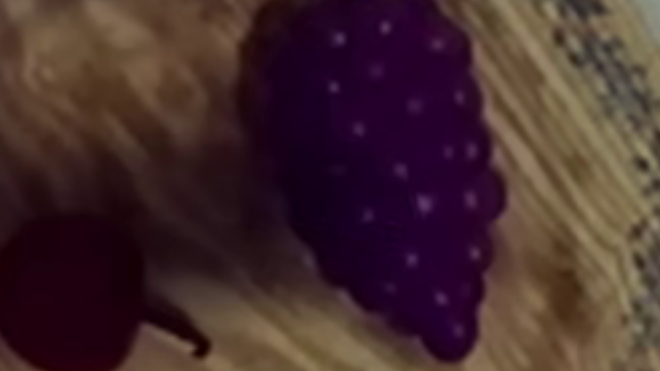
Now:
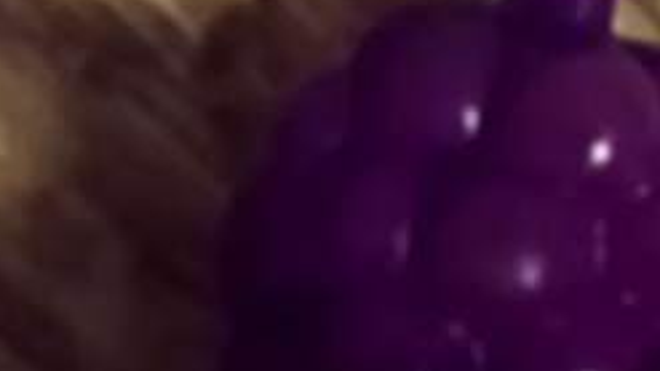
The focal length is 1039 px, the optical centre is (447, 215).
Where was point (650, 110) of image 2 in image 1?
[437, 11]
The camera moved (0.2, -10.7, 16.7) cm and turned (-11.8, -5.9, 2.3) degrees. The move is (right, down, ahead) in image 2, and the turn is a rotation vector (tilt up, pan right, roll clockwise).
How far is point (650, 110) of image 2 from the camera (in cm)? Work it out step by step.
In image 1: (437, 11)
Lens distortion: small
With the camera's turn undone = (437, 11) rotated by (11.8, 5.9, -2.3) degrees = (534, -227)
Parallax in y = -227 − 110 = -337 px
Pixels from centre = -227 − 215 = -442 px
Depth = (focal length × move down − pixels from centre × move ahead) / parallax = (1039 × (-10.7) − (-442) × 16.7) / (-337) = (-11117.3 − (-7381.4)) / (-337) = -3735.9 / (-337) = 11.1 cm
